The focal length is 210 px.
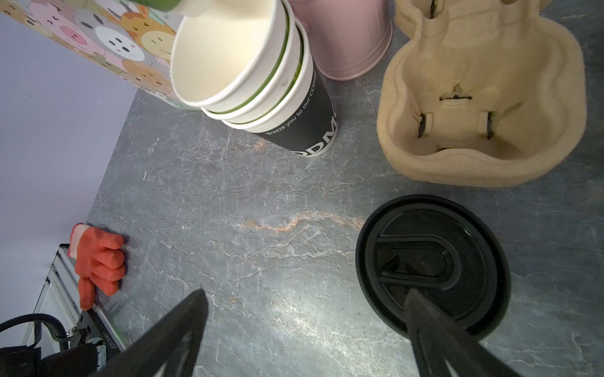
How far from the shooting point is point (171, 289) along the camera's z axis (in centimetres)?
31.1

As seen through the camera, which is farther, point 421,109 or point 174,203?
point 174,203

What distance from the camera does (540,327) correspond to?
0.473 ft

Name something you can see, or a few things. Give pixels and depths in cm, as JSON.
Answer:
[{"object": "lid", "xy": [431, 264], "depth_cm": 13.3}, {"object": "table", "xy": [261, 212], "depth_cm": 26.6}, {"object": "carrier", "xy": [483, 107], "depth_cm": 16.8}]

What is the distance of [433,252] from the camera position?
0.134 m

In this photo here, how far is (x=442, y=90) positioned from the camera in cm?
17.6

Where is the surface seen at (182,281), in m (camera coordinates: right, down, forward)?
(-0.177, 0.134, 0.304)

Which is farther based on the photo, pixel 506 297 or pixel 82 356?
pixel 82 356

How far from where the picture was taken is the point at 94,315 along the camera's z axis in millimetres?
380

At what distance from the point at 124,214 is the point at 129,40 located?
0.334 m

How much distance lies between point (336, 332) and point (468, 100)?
8.76 inches

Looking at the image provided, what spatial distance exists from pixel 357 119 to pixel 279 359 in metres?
0.251

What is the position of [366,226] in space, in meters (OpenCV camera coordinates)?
(0.047, 0.032, 0.163)

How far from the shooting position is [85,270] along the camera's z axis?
1.291 ft

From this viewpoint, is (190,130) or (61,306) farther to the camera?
(61,306)

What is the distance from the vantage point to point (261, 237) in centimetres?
25.8

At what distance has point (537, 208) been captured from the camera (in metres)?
0.157

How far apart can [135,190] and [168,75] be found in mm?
269
